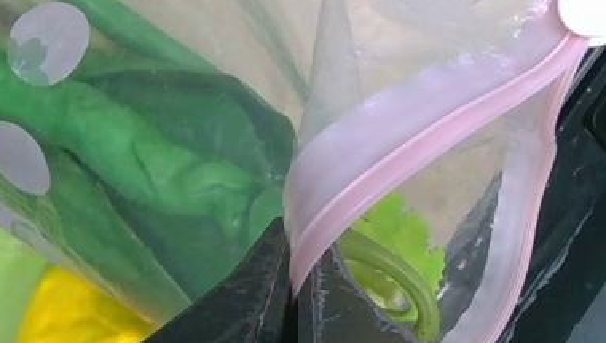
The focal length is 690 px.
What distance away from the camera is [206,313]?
3.80 inches

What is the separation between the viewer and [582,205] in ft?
1.597

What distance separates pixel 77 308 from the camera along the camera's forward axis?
324 mm

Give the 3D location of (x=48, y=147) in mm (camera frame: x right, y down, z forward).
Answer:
(-76, -7, 209)

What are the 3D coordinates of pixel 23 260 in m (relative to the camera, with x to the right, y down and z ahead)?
(-0.138, 0.044, 0.351)

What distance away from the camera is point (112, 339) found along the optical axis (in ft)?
1.027

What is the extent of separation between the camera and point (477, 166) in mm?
457

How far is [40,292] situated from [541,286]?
32.5cm

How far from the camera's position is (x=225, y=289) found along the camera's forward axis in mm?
106

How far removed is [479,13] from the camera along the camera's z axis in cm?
15.2

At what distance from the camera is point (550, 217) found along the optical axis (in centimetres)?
47.8

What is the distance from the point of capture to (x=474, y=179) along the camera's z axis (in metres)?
0.457

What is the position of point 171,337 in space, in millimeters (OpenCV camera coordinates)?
(-16, 20, 88)
